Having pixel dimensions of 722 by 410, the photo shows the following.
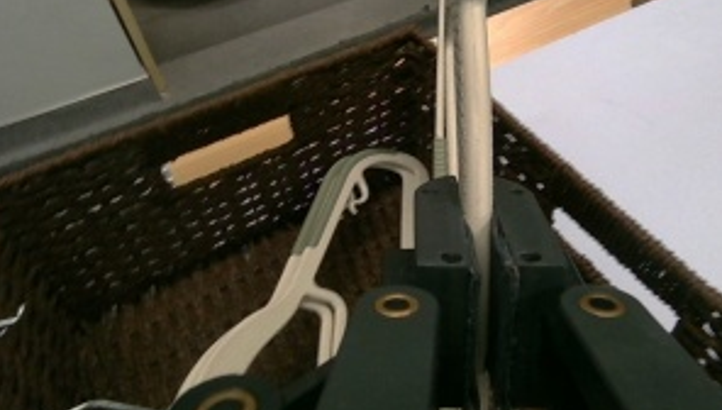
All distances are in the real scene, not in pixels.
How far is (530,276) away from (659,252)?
16.8 cm

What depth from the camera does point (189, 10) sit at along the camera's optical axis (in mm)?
1737

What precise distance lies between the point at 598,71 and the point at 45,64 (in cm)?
125.0

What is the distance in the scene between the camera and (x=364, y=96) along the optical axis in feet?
1.136

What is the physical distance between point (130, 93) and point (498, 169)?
4.402ft

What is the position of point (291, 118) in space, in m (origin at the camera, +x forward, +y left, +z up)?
(0.330, 0.042, 0.053)

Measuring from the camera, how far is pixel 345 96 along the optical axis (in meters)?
0.340

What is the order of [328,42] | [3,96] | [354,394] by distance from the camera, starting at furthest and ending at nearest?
[328,42]
[3,96]
[354,394]

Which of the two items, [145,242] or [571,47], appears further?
[571,47]

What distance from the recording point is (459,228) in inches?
3.43

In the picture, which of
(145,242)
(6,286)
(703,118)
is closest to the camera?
(6,286)

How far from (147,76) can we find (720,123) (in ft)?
4.410

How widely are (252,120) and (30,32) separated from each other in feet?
3.802

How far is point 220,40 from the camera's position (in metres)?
1.619

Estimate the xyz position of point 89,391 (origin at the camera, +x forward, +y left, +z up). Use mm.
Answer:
(320, 153, -106)

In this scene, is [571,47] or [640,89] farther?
[571,47]

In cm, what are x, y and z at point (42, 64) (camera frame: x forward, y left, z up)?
(127.2, 72.1, 32.1)

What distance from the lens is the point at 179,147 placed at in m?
0.305

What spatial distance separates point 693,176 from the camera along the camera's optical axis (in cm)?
38.5

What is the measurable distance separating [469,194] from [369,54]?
0.830 feet

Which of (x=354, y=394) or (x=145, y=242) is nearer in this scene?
(x=354, y=394)

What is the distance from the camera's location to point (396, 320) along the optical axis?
6.9cm

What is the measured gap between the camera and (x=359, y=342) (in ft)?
0.214
